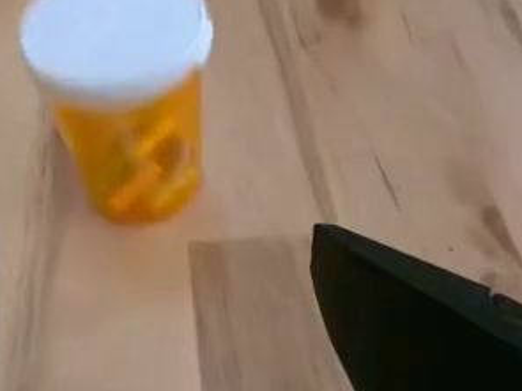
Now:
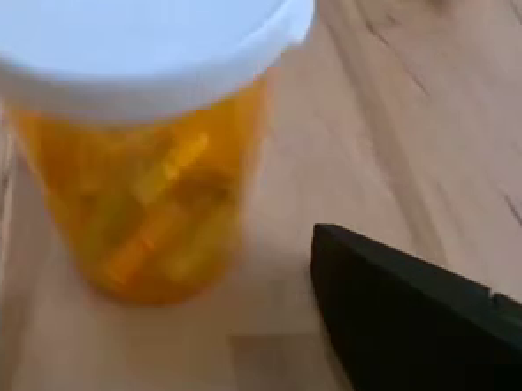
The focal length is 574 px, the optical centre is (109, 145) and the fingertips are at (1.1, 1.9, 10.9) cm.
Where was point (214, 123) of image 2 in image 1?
[163, 110]
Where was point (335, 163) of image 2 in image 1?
[266, 137]
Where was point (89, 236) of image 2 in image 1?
[99, 183]
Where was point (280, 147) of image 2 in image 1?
[230, 128]
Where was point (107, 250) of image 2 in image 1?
[111, 191]
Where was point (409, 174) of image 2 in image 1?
[314, 143]
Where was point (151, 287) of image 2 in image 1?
[139, 215]
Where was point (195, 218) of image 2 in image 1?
[165, 170]
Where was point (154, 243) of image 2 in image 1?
[141, 186]
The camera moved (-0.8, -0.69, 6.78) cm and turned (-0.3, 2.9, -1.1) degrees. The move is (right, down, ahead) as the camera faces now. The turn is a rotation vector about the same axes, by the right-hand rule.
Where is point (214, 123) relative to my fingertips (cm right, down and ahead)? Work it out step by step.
Same point in image 1: (163, 110)
Lens distortion: small
Without the rotation = (163, 110) rotated by (0.3, -2.9, 1.1) degrees = (135, 108)
Parallax in x = 135 - 214 = -79 px
Pixels from centre = 135 - 109 = 26 px
Depth = (focal length * move right - pixels from centre * move ahead) / parallax = (574 * (-0.8) - 26 * 6.78) / (-79) = (-459.2 - 176.28) / (-79) = -635.48 / (-79) = 8.0 cm
Right of the camera = (x - centre x) * depth / focal length = (214 - 109) * 8.0 / 574 = 1.5 cm
Down from the camera = (y - centre y) * depth / focal length = (123 - 145) * 8.0 / 574 = -0.3 cm
Offset = (right, down, depth) - fingertips = (1.5, -0.3, 8.0) - (1.1, 1.9, 10.9) = (0.4, -2.2, -2.9) cm
If I closed now, would that point be between the fingertips? no
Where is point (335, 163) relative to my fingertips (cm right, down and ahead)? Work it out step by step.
Same point in image 1: (266, 137)
Lens distortion: small
Without the rotation = (266, 137) rotated by (0.3, -2.9, 1.1) degrees = (235, 137)
Parallax in x = 235 - 335 = -100 px
Pixels from centre = 235 - 109 = 126 px
Depth = (focal length * move right - pixels from centre * move ahead) / parallax = (574 * (-0.8) - 126 * 6.78) / (-100) = (-459.2 - 854.28) / (-100) = -1313.48 / (-100) = 13.1 cm
Right of the camera = (x - centre x) * depth / focal length = (335 - 109) * 13.1 / 574 = 5.2 cm
Down from the camera = (y - centre y) * depth / focal length = (163 - 145) * 13.1 / 574 = 0.4 cm
Offset = (right, down, depth) - fingertips = (5.2, 0.4, 13.1) - (1.1, 1.9, 10.9) = (4.1, -1.5, 2.2) cm
If I closed now, would that point be between the fingertips? no
